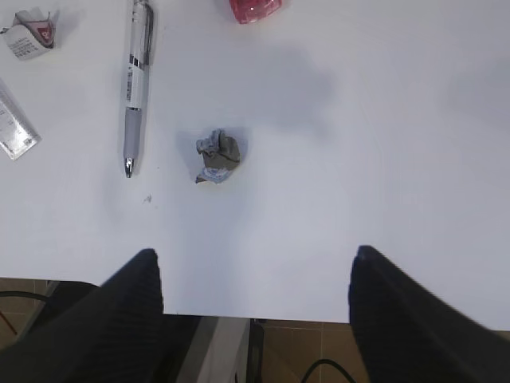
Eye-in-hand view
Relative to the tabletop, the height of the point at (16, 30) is one inch.
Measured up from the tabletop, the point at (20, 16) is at one inch.
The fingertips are eight inches off the tabletop.
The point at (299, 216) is zero inches above the tabletop.
